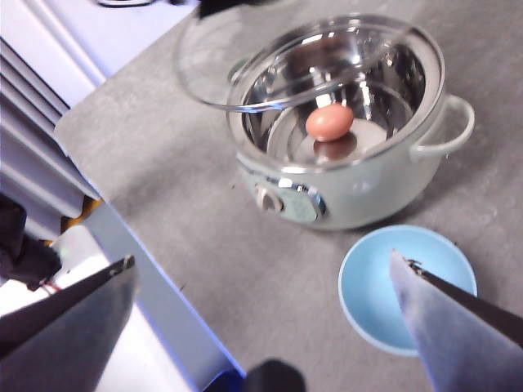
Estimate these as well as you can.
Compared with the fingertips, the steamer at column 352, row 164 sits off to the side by 77 mm right.
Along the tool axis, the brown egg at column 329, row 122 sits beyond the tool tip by 319 mm.
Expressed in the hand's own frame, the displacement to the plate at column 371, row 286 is 110 mm right, 159 mm down and 213 mm forward.
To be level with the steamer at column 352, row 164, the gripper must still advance 209 mm.
